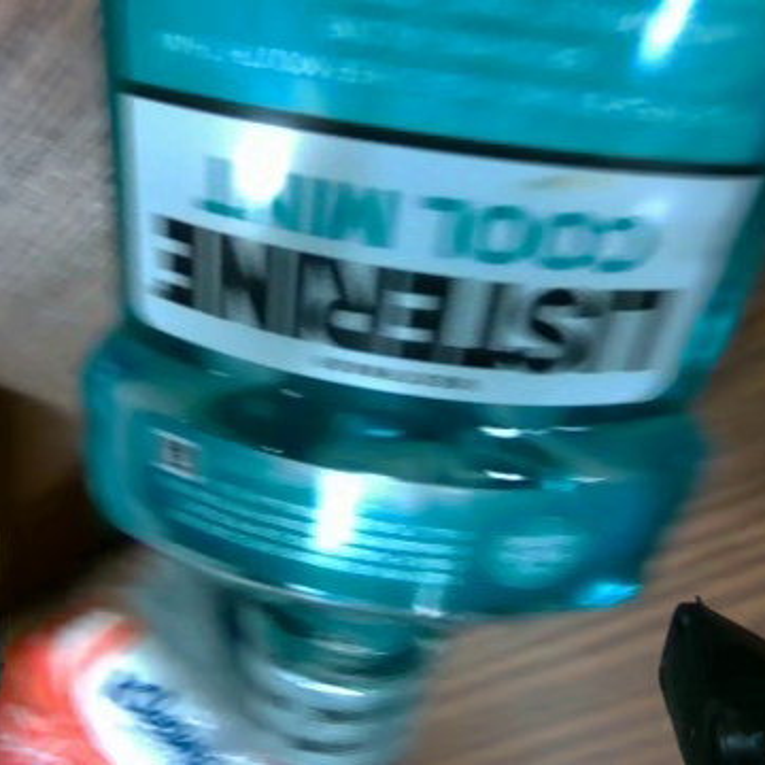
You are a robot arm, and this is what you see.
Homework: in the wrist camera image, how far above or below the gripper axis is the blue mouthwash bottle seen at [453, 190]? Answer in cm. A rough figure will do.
up: 6 cm
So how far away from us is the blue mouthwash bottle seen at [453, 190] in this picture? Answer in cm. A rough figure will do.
6 cm
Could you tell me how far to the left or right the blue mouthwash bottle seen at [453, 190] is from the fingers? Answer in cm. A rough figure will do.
right: 1 cm
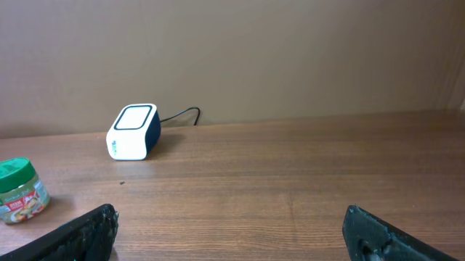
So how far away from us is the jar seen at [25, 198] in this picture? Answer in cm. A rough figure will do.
36 cm
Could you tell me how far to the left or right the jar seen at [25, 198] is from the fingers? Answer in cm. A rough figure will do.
left: 31 cm
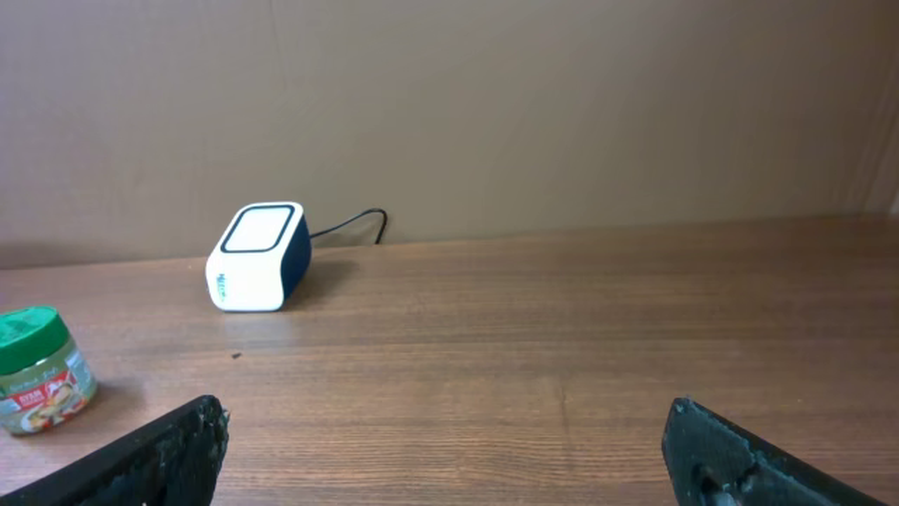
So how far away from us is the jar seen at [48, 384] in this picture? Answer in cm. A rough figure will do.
36 cm
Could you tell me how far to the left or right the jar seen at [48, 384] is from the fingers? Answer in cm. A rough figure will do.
left: 31 cm
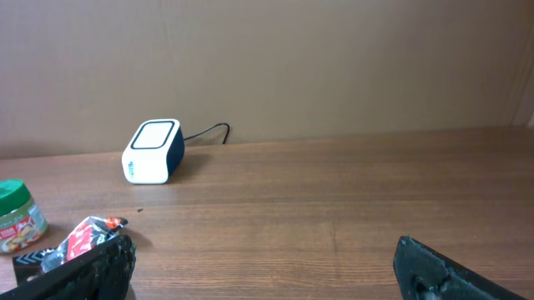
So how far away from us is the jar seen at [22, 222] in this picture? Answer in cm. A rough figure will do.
37 cm
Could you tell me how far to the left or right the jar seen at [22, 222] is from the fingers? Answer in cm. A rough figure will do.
left: 34 cm
